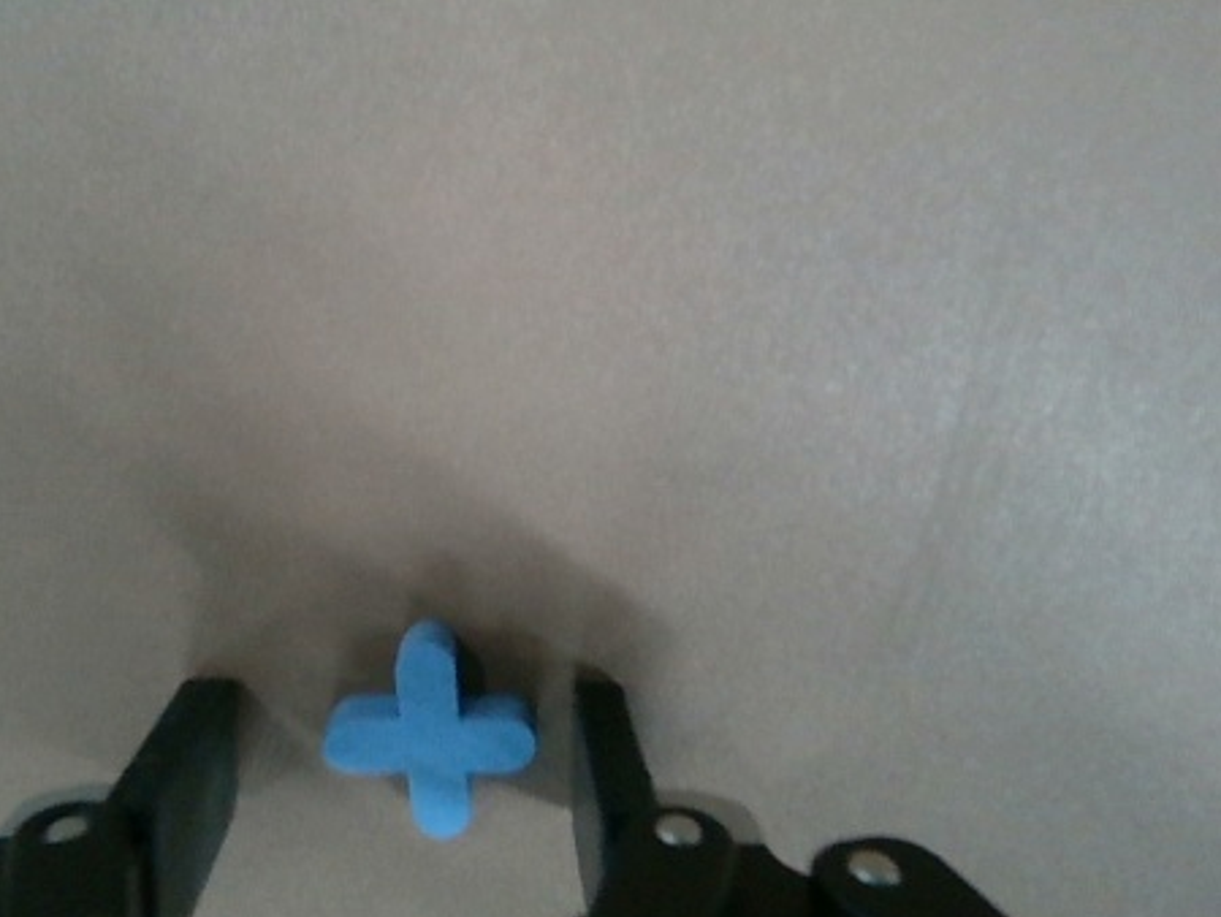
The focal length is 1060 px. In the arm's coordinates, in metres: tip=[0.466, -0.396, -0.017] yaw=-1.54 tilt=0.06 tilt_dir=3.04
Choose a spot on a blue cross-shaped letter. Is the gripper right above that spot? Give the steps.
Blue cross-shaped letter: at (432, 733)
Spot straight below the gripper: (398, 775)
Gap right in the picture ≈ 0.006 m
Gap up in the picture ≈ 0.015 m
Picture right, in the arm's axes = (cos(yaw), sin(yaw)) = (cos(-1.54), sin(-1.54)) = (0.031, -1.000)
Picture up, in the arm's axes = (-sin(yaw), cos(yaw)) = (1.000, 0.031)
Move = gap right × picture right + gap up × picture up = 0.006 × (0.031, -1.000) + 0.015 × (1.000, 0.031) = (0.015, -0.006) m
Goal = tip + move = (0.466, -0.396) + (0.015, -0.006) = (0.481, -0.402) m
Distance to move = √(0.015² + (-0.006)²) = 0.016 m
Lined up (within 0.02 m)? 0.016 < 0.02, so yes
